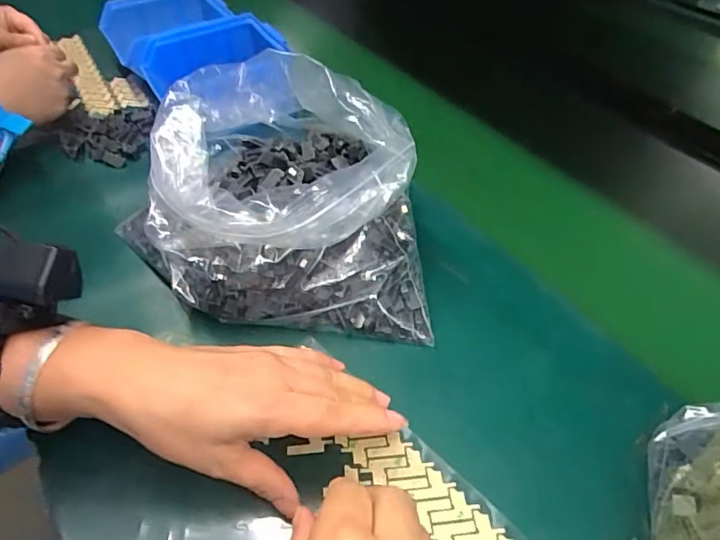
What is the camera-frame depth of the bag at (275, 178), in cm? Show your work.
Opposite edges: (115, 232), (416, 234)
Real span parallel to the image plane ≈ 22.8 cm
Span in pixels = √((416 − 115)² + (234 − 232)²) = 301 px
Focal length ≈ 540 px
Depth = focal length × real span ÷ span in pixels = 540 × 22.8 ÷ 301 = 40.9 cm
